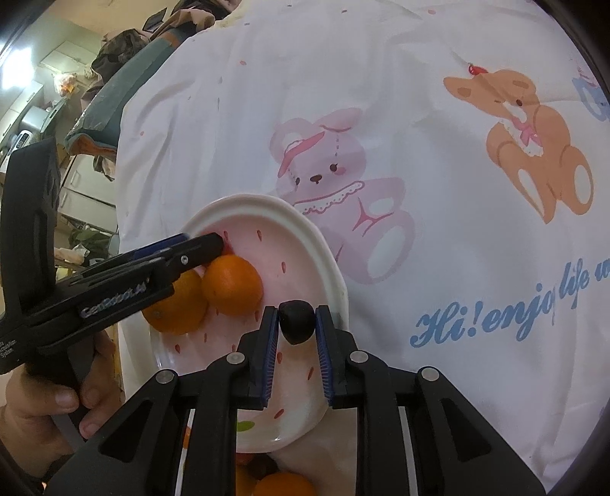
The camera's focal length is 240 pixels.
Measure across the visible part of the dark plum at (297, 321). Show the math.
Actual size ≈ 2.4 cm
Edge pixels: (293, 300), (302, 343)
Apparent size = √((302 - 293)² + (343 - 300)²) = 44 px
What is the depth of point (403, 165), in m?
0.127
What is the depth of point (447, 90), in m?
0.113
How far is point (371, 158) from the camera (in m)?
0.142
